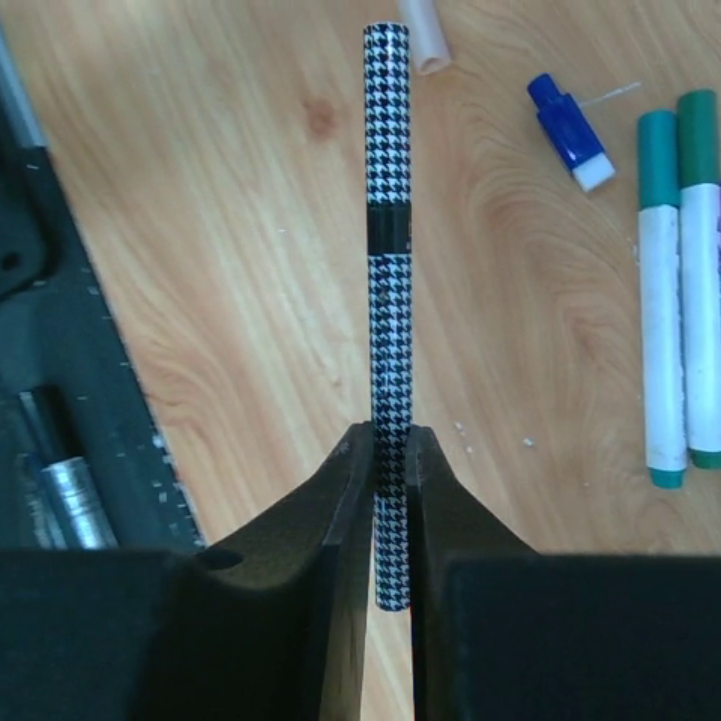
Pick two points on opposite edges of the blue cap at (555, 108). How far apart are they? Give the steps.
Physical size ≈ 3.3 cm
Edges: (536, 77), (587, 161)
Size in the image = √((587 − 536)² + (161 − 77)²) = 98 px
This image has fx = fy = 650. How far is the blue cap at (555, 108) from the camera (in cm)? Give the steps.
Depth = focal length × physical size / size in the image = 650 × 3.3 / 98 = 21.9 cm
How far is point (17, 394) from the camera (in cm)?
27.2
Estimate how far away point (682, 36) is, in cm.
21.3
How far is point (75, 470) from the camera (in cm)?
27.0
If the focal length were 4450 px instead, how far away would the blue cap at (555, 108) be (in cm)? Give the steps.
Depth = focal length × physical size / size in the image = 4450 × 3.3 / 98 = 149.8 cm
